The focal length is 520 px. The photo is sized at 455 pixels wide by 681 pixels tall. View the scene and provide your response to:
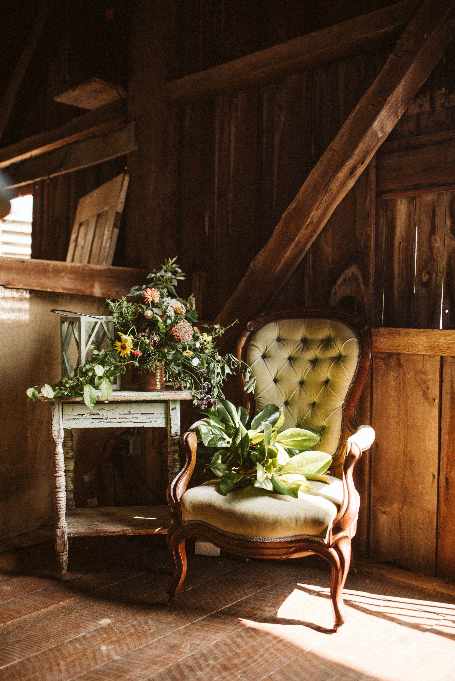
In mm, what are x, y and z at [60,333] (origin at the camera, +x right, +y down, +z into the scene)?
(-860, -35, 2689)

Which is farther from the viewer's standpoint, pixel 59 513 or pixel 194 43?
pixel 194 43

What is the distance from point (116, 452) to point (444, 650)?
191cm

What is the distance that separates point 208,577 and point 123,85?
273 centimetres

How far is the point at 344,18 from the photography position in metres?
2.40

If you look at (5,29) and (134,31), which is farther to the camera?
(5,29)

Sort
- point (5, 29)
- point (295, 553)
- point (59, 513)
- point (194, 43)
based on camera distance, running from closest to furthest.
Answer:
point (295, 553), point (59, 513), point (194, 43), point (5, 29)

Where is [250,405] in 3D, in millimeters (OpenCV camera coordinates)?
(101, 294, 2350)

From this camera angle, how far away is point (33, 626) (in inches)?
71.2

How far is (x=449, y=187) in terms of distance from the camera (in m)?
2.13

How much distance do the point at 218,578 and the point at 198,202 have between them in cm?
192

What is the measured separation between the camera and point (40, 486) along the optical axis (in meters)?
2.68

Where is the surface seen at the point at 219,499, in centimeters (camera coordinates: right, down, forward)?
(-3, 55, 182)

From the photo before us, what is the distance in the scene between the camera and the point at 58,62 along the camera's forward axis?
3799 millimetres

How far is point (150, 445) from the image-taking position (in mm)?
2969

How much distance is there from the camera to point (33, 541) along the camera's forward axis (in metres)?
2.51

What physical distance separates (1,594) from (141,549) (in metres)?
0.65

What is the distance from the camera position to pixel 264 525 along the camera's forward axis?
1719 millimetres

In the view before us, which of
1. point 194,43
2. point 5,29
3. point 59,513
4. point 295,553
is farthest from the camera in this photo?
point 5,29

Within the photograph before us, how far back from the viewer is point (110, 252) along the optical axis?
3.07 m

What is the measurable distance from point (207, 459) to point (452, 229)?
4.66 feet

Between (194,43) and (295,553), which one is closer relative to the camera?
(295,553)

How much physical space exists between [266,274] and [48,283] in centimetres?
107
